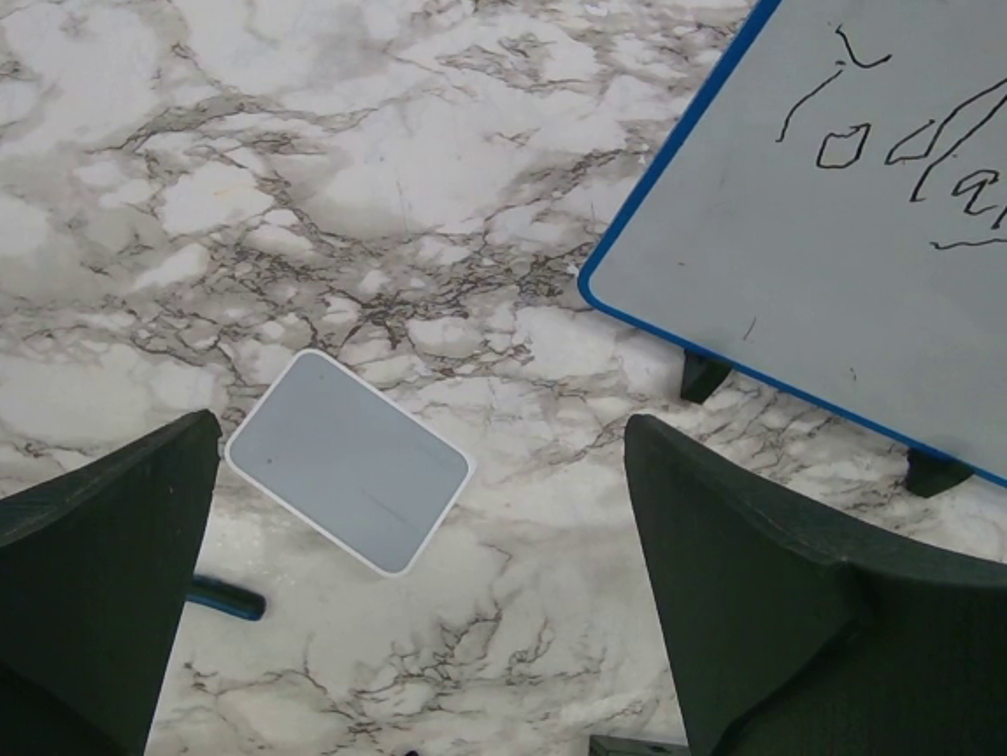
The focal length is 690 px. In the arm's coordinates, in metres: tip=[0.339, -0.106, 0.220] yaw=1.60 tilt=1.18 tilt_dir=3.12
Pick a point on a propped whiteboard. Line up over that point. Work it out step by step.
Propped whiteboard: at (809, 237)
Spot straight below the gripper: (386, 499)
Offset right in the image ≈ 0.170 m
Offset up in the image ≈ 0.100 m
Image right, in the arm's axes = (cos(yaw), sin(yaw)) = (cos(1.60), sin(1.60)) = (-0.029, 1.000)
Image up, in the arm's axes = (-sin(yaw), cos(yaw)) = (-1.000, -0.029)
Move = offset right × image right + offset up × image up = 0.170 × (-0.029, 1.000) + 0.100 × (-1.000, -0.029) = (-0.105, 0.167) m
New position = tip + move = (0.339, -0.106) + (-0.105, 0.167) = (0.234, 0.061) m
Length of the move = √((-0.105)² + 0.167²) = 0.197 m
Lined up before moving (within 0.02 m)? 0.197 ≥ 0.02, so no
